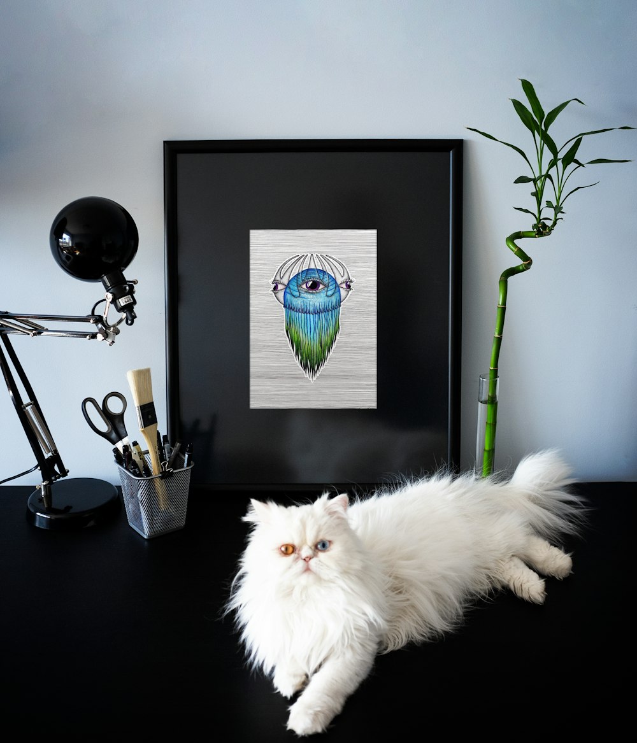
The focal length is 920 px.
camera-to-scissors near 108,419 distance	1.29 m
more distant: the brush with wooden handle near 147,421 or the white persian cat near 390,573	the brush with wooden handle
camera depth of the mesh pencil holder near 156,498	1.23 m
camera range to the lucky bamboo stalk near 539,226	1.25 m
